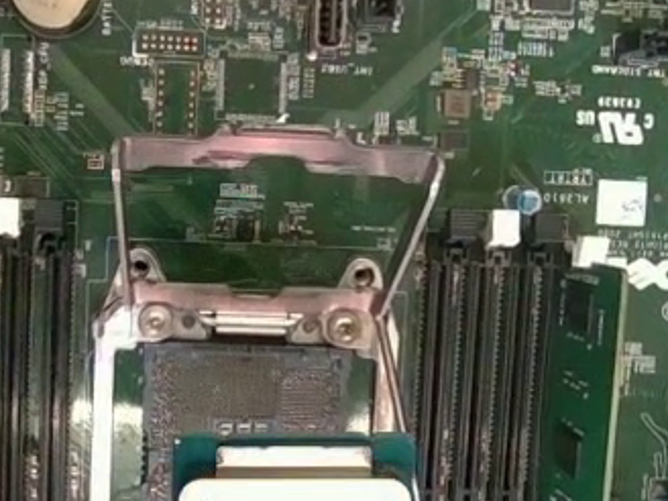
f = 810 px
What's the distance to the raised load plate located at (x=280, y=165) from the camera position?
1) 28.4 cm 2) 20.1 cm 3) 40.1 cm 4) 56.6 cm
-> 2) 20.1 cm
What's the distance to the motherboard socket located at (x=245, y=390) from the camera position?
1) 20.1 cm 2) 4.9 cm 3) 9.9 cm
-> 1) 20.1 cm
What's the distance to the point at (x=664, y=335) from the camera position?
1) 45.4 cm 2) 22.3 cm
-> 2) 22.3 cm
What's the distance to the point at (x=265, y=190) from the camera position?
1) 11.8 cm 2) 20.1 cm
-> 2) 20.1 cm
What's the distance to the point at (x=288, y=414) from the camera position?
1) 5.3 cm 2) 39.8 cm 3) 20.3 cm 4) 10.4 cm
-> 3) 20.3 cm
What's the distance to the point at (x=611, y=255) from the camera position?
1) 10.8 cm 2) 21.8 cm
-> 2) 21.8 cm
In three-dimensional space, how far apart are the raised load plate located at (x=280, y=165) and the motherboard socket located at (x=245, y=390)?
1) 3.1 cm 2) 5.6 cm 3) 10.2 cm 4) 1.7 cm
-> 2) 5.6 cm
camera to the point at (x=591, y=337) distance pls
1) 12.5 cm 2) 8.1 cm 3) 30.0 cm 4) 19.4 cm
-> 4) 19.4 cm
